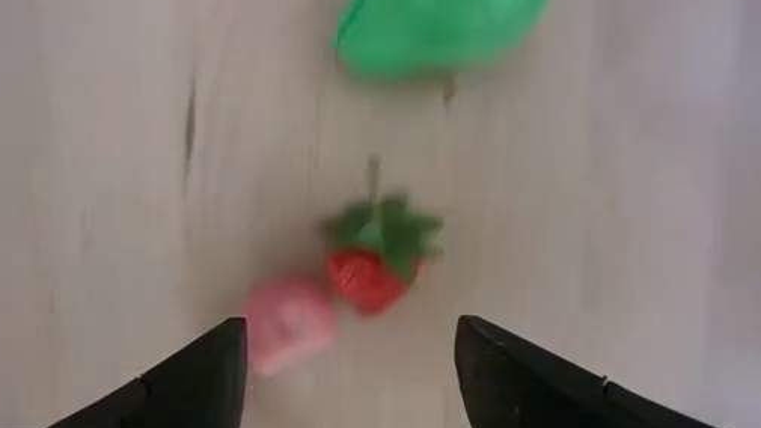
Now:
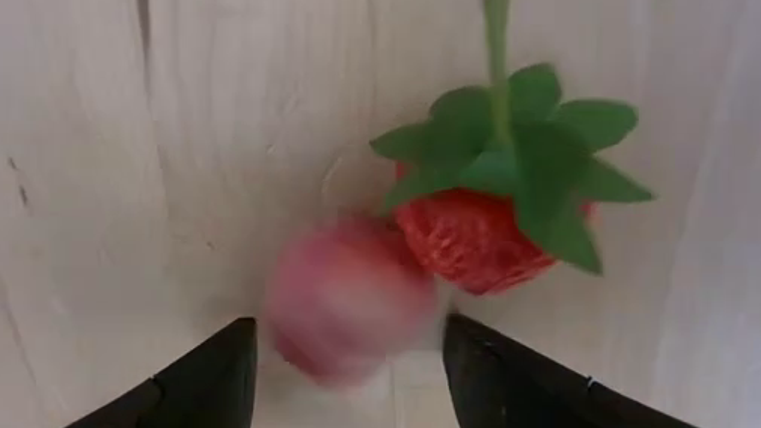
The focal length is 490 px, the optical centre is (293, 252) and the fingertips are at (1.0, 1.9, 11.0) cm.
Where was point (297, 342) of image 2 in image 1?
[264, 339]
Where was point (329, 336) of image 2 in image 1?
[281, 341]
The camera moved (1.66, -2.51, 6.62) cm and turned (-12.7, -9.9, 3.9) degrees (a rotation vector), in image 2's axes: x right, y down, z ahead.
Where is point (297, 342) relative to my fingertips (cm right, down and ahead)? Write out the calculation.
Match in image 1: (264, 339)
Lens distortion: small
Without the rotation = (264, 339) rotated by (12.7, 9.9, -3.9) degrees = (351, 228)
Parallax in y = 228 - 342 = -114 px
Pixels from centre = 228 - 252 = -24 px
Depth = (focal length * move down - pixels from centre * move ahead) / parallax = (490 * (-2.51) - (-24) * 6.62) / (-114) = (-1229.9 - (-158.88)) / (-114) = -1071.02 / (-114) = 9.4 cm
Right of the camera = (x - centre x) * depth / focal length = (297 - 293) * 9.4 / 490 = 0.1 cm
Down from the camera = (y - centre y) * depth / focal length = (342 - 252) * 9.4 / 490 = 1.7 cm
Offset = (right, down, depth) - fingertips = (0.1, 1.7, 9.4) - (1.0, 1.9, 11.0) = (-0.9, -0.2, -1.6) cm
Would the fingertips close on that exact spot? yes
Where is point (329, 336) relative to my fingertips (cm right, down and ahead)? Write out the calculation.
Match in image 1: (281, 341)
Lens distortion: small
Without the rotation = (281, 341) rotated by (12.7, 9.9, -3.9) degrees = (368, 229)
Parallax in y = 229 - 336 = -107 px
Pixels from centre = 229 - 252 = -23 px
Depth = (focal length * move down - pixels from centre * move ahead) / parallax = (490 * (-2.51) - (-23) * 6.62) / (-107) = (-1229.9 - (-152.26)) / (-107) = -1077.64 / (-107) = 10.1 cm
Right of the camera = (x - centre x) * depth / focal length = (329 - 293) * 10.1 / 490 = 0.7 cm
Down from the camera = (y - centre y) * depth / focal length = (336 - 252) * 10.1 / 490 = 1.7 cm
Offset = (right, down, depth) - fingertips = (0.7, 1.7, 10.1) - (1.0, 1.9, 11.0) = (-0.3, -0.2, -0.9) cm
Would the fingertips close on that exact spot? yes
